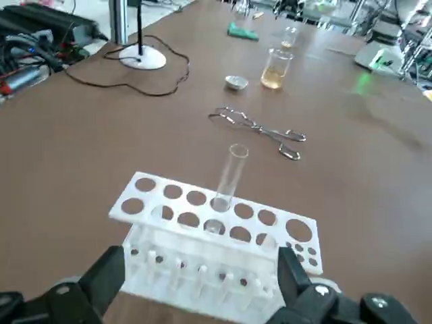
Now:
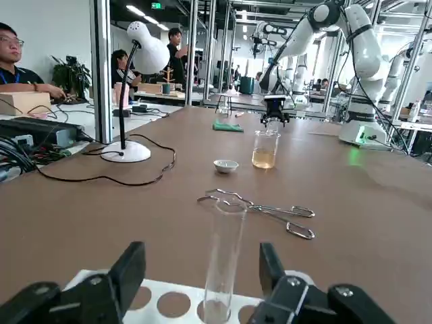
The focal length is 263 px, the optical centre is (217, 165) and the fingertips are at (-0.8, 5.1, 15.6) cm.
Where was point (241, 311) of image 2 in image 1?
[236, 206]
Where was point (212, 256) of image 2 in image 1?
[224, 173]
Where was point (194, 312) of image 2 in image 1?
[208, 203]
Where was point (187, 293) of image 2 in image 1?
[204, 192]
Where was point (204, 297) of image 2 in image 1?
[215, 196]
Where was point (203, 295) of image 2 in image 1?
[215, 195]
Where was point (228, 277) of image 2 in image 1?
[232, 189]
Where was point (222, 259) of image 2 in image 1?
[230, 175]
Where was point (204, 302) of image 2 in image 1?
[215, 198]
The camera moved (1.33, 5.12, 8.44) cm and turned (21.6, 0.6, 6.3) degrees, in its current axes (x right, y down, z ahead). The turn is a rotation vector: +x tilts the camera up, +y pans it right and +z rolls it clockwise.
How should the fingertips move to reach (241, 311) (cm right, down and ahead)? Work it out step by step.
Same point in image 1: (236, 206)
Lens distortion: small
Without the rotation = (236, 206) rotated by (-21.6, -0.6, -6.3) degrees = (247, 317)
Parallax in x = 247 − 241 = 6 px, too small to triangulate
Estimated depth ≈ 18.2 cm
Right of the camera = (x − centre x) × depth ÷ focal length = (241 − 217) × 18.2 ÷ 263 = 1.7 cm
Down from the camera = (y − centre y) × depth ÷ focal length = (311 − 165) × 18.2 ÷ 263 = 10.1 cm
Offset = (right, down, depth) − fingertips = (1.7, 10.1, 18.2) − (-0.8, 5.1, 15.6) = (2.5, 5.0, 2.6) cm
Is that point where the fingertips would close? no
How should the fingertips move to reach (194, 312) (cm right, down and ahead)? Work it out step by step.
Same point in image 1: (208, 203)
Lens distortion: small
Without the rotation = (208, 203) rotated by (-21.6, -0.6, -6.3) degrees = (215, 317)
Parallax in x = 215 − 194 = 21 px
Pixels from centre = 215 − 217 = -2 px
Depth = (focal length × move right − pixels from centre × move ahead) ÷ parallax = (263 × 1.33 − (-2) × 8.44) ÷ 21 = (349.79 − (-16.88)) ÷ 21 = 366.67 ÷ 21 = 17.5 cm
Right of the camera = (x − centre x) × depth ÷ focal length = (194 − 217) × 17.5 ÷ 263 = -1.5 cm
Down from the camera = (y − centre y) × depth ÷ focal length = (312 − 165) × 17.5 ÷ 263 = 9.8 cm
Offset = (right, down, depth) − fingertips = (-1.5, 9.8, 17.5) − (-0.8, 5.1, 15.6) = (-0.7, 4.7, 1.9) cm
Is that point where the fingertips would close? no
